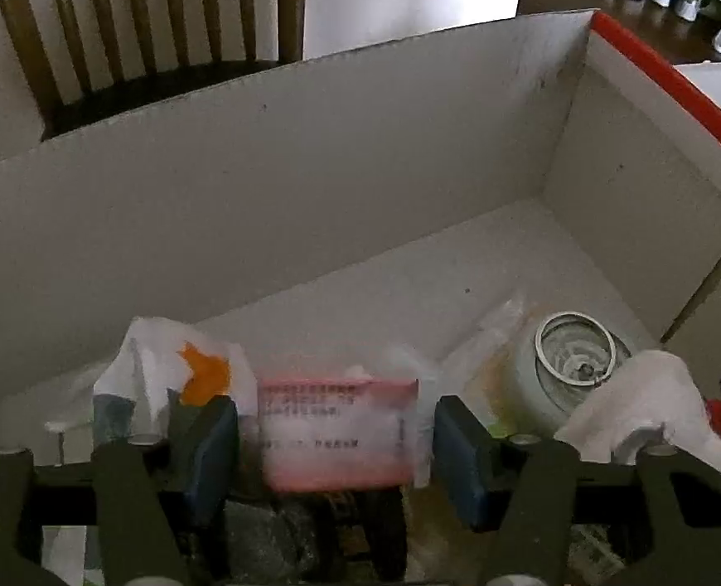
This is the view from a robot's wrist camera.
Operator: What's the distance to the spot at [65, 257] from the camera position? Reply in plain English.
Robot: From the lens, the spot at [65, 257] is about 0.182 m away.
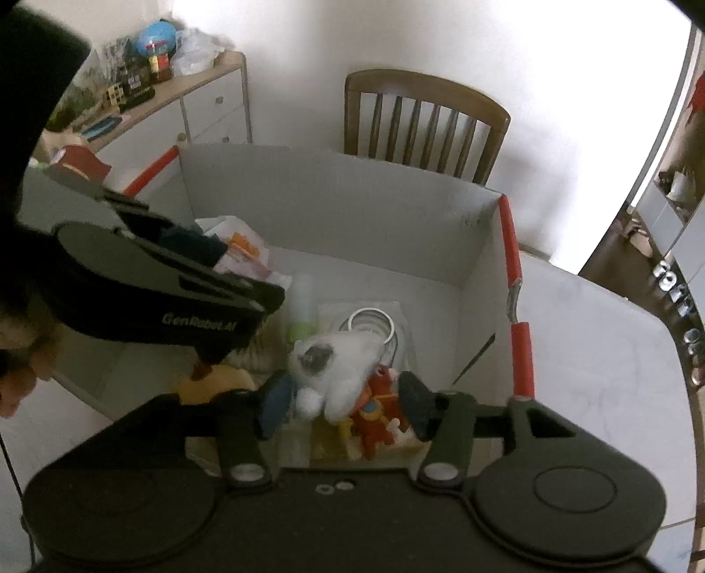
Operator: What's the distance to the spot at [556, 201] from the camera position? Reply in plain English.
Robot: From the lens, the spot at [556, 201] is about 0.851 m away.
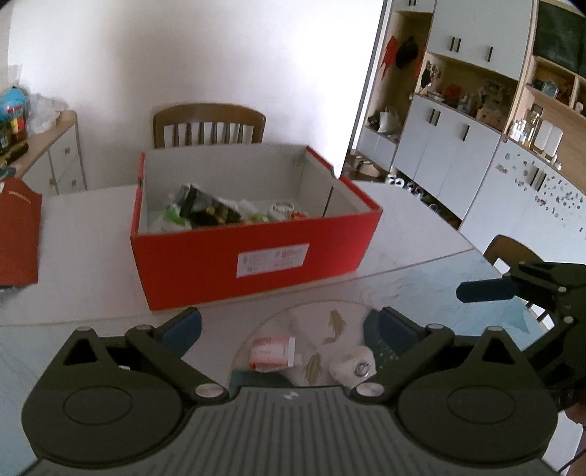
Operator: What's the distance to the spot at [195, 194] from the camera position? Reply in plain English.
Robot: From the lens, the spot at [195, 194] is about 0.318 m away.
